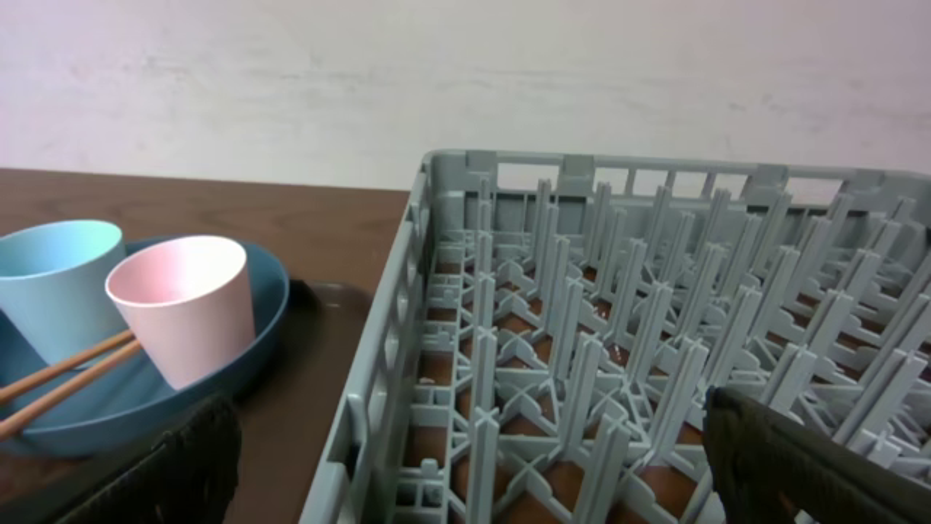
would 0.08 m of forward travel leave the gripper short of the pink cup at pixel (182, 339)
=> yep
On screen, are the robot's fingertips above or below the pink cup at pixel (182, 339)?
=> below
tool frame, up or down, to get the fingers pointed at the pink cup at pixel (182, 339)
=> down
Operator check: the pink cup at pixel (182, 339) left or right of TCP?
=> left
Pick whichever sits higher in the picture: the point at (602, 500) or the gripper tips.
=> the gripper tips
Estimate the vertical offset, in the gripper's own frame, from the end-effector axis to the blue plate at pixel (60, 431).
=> 103 mm down
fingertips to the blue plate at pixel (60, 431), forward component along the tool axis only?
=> around 103 mm
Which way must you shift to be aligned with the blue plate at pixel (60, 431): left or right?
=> left
